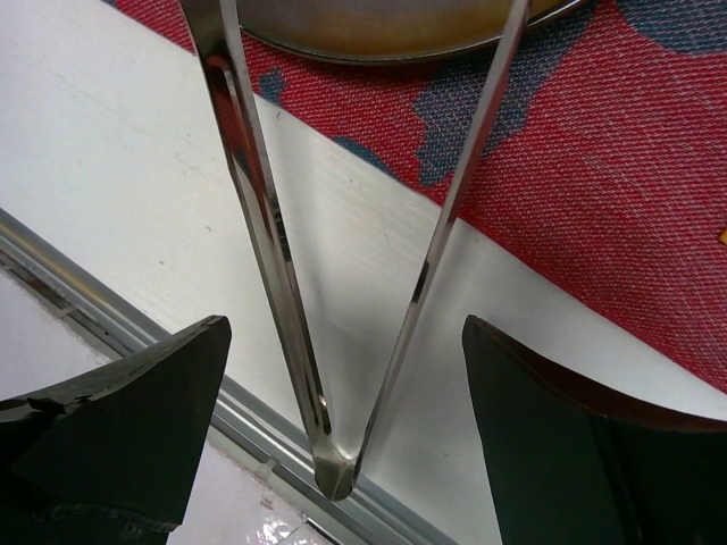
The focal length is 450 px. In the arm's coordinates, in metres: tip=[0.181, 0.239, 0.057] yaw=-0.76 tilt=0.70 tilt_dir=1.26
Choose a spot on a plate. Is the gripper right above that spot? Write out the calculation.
Plate: at (342, 31)
Where the gripper would land: (385, 292)
Error right in the picture: about -0.005 m
Error up in the picture: about 0.093 m
Picture right, in the arm's axes = (cos(yaw), sin(yaw)) = (cos(-0.76), sin(-0.76)) = (0.725, -0.689)
Picture up, in the arm's axes = (-sin(yaw), cos(yaw)) = (0.689, 0.725)
Move = error right * picture right + error up * picture up = -0.005 * (0.725, -0.689) + 0.093 * (0.689, 0.725) = (0.060, 0.071) m
New position = tip + move = (0.181, 0.239) + (0.060, 0.071) = (0.241, 0.310) m
Length of the move = sqrt(0.060^2 + 0.071^2) = 0.093 m
Lined up (within 0.02 m)? 0.093 >= 0.02, so no
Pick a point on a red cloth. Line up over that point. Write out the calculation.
Red cloth: at (599, 186)
Where the gripper would land: (385, 292)
Error right in the picture: about 0.075 m
Error up in the picture: about 0.046 m
Picture right, in the arm's axes = (cos(yaw), sin(yaw)) = (cos(-0.76), sin(-0.76)) = (0.725, -0.689)
Picture up, in the arm's axes = (-sin(yaw), cos(yaw)) = (0.689, 0.725)
Move = error right * picture right + error up * picture up = 0.075 * (0.725, -0.689) + 0.046 * (0.689, 0.725) = (0.086, -0.018) m
New position = tip + move = (0.181, 0.239) + (0.086, -0.018) = (0.267, 0.221) m
Length of the move = sqrt(0.086^2 + (-0.018)^2) = 0.088 m
Lined up to begin with (within 0.02 m)? 0.088 >= 0.02, so no
